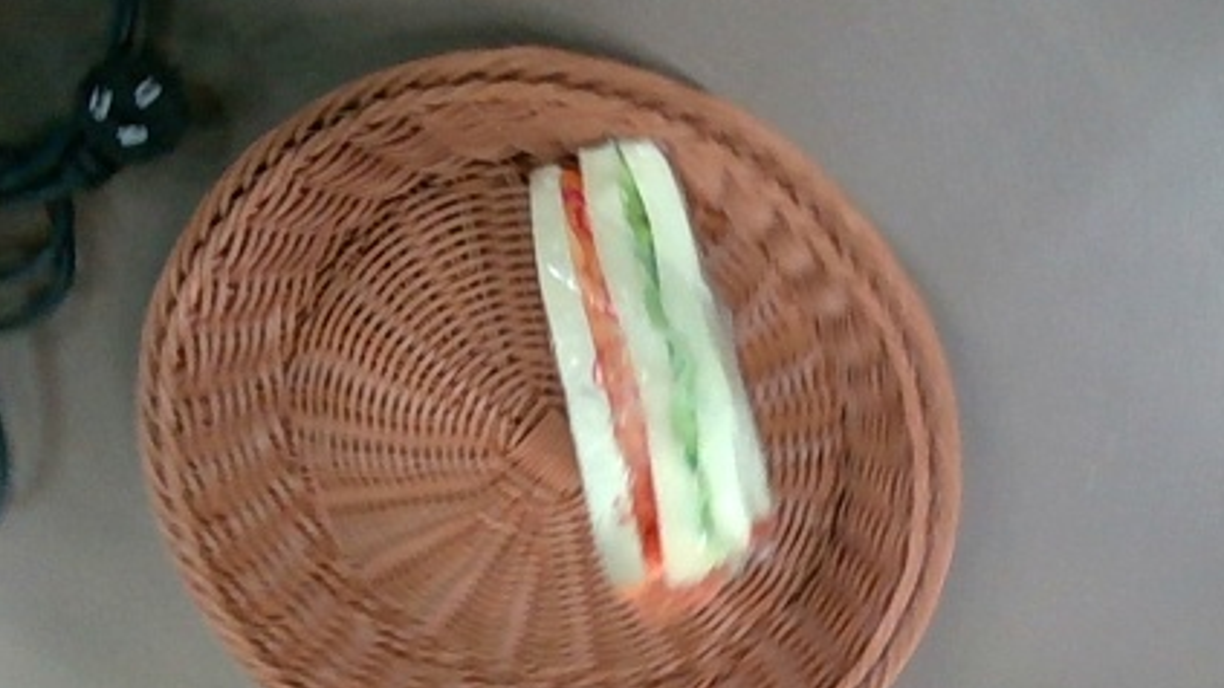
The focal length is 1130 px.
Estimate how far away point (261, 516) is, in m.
0.441
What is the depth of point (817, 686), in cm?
42.1
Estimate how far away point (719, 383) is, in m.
0.332
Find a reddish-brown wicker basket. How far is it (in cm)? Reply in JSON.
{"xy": [354, 435], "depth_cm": 43.8}
